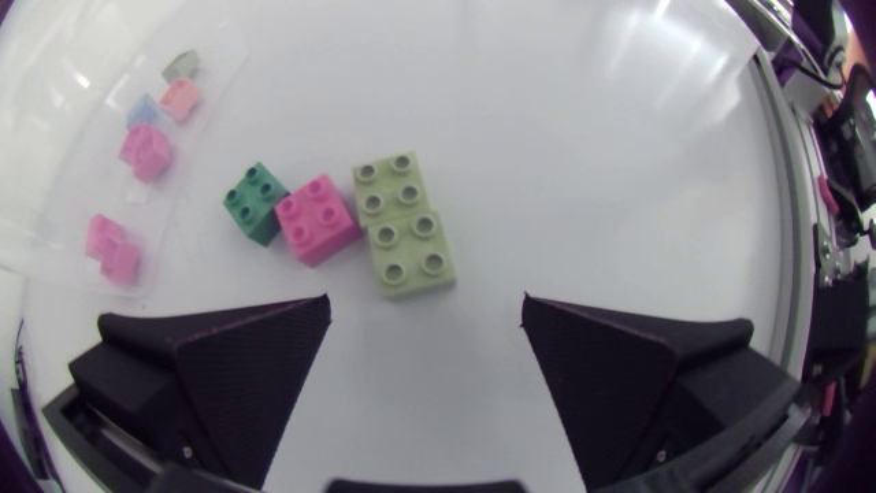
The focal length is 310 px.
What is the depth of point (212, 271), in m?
0.15
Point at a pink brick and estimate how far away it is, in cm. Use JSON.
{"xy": [320, 228], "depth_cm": 13.2}
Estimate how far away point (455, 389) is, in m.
0.12
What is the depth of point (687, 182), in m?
0.14
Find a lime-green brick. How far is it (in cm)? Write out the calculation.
Location: (388, 178)
Edges: (357, 197), (422, 180)
Apparent size = sqrt((422 - 357)^2 + (197 - 180)^2) = 67 px
True size: about 3.0 cm
Depth = focal length * true size / apparent size = 310 * 3.0 / 67 = 13.9 cm
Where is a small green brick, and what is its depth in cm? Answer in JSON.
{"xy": [256, 193], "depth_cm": 14.1}
